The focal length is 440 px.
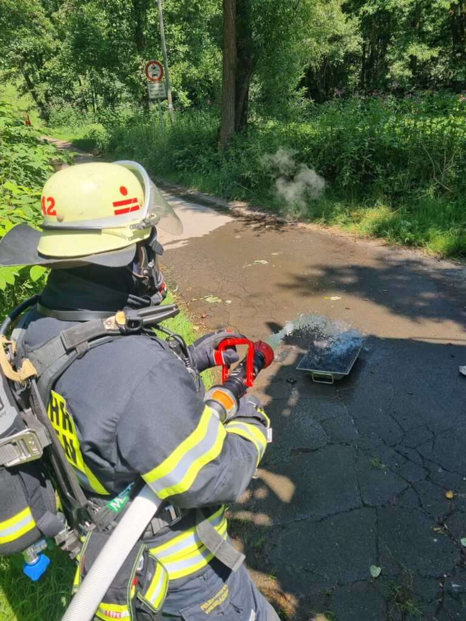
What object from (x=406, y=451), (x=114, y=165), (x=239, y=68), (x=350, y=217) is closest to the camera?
(x=114, y=165)

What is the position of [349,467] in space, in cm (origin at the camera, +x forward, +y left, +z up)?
(306, -81, -109)

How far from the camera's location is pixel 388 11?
23.0 metres

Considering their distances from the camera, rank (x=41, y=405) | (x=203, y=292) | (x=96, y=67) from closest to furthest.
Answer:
1. (x=41, y=405)
2. (x=203, y=292)
3. (x=96, y=67)

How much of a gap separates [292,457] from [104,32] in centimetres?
1994

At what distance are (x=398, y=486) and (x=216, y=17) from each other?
1407cm

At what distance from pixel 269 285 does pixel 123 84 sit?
786 inches

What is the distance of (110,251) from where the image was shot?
1379 mm

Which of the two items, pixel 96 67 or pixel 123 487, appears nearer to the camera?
pixel 123 487

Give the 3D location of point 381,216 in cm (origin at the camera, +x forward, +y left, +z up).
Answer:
(746, -252, 158)

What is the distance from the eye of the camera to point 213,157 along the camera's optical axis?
37.9 ft

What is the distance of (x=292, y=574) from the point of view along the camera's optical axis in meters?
2.42

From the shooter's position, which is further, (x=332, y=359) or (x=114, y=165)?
(x=332, y=359)

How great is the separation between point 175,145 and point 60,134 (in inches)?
349

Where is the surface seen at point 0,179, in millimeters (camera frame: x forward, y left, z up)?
(3502, 1843, 1041)

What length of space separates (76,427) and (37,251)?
2.01 feet

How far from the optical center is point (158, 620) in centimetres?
136

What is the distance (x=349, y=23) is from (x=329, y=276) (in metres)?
23.6

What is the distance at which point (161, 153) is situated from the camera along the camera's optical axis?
1349 centimetres

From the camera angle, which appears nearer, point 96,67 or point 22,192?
point 22,192

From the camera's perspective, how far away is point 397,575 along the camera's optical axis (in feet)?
7.68

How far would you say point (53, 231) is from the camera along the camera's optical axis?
1395 millimetres

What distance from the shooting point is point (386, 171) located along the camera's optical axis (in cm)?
778
